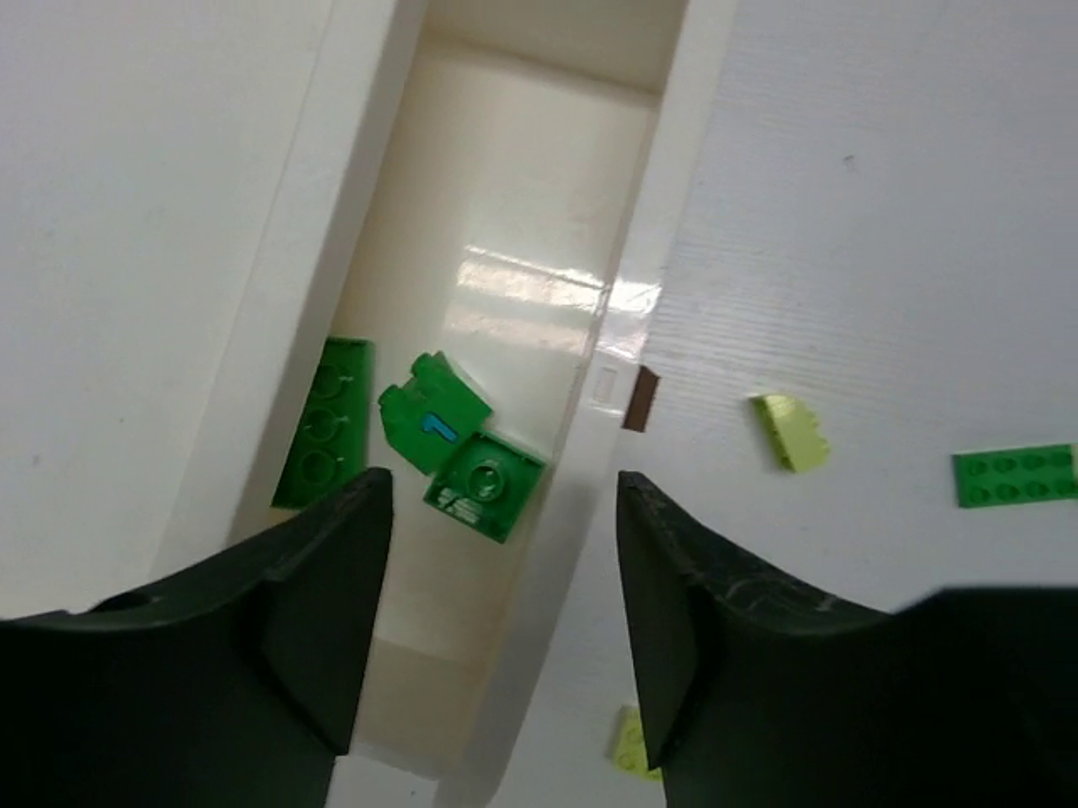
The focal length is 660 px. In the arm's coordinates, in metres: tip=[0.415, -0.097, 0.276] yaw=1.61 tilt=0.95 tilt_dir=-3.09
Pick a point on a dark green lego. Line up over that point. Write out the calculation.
Dark green lego: pixel (1038, 472)
Spot straight below the gripper: (516, 474)
Gap right in the picture ~ 0.295 m
Gap up in the picture ~ -0.005 m
Picture right, in the arm's axes = (cos(yaw), sin(yaw)) = (cos(1.61), sin(1.61)) = (-0.039, 0.999)
Picture up, in the arm's axes = (-sin(yaw), cos(yaw)) = (-0.999, -0.039)
Move = gap right * picture right + gap up * picture up = 0.295 * (-0.039, 0.999) + (-0.005) * (-0.999, -0.039) = (-0.007, 0.295) m
Goal = tip + move = (0.415, -0.097) + (-0.007, 0.295) = (0.408, 0.198) m
Distance to move = sqrt((-0.007)**2 + 0.295**2) = 0.295 m
Lined up already (within 0.02 m)? 0.295 >= 0.02, so no
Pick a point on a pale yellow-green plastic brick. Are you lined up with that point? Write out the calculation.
Pale yellow-green plastic brick: pixel (792, 425)
Spot straight below the gripper: (516, 474)
Gap right in the picture ~ 0.147 m
Gap up in the picture ~ 0.022 m
Picture right, in the arm's axes = (cos(yaw), sin(yaw)) = (cos(1.61), sin(1.61)) = (-0.039, 0.999)
Picture up, in the arm's axes = (-sin(yaw), cos(yaw)) = (-0.999, -0.039)
Move = gap right * picture right + gap up * picture up = 0.147 * (-0.039, 0.999) + 0.022 * (-0.999, -0.039) = (-0.028, 0.146) m
Goal = tip + move = (0.415, -0.097) + (-0.028, 0.146) = (0.387, 0.049) m
Distance to move = sqrt((-0.028)**2 + 0.146**2) = 0.149 m
Lined up (within 0.02 m)? 0.149 >= 0.02, so no
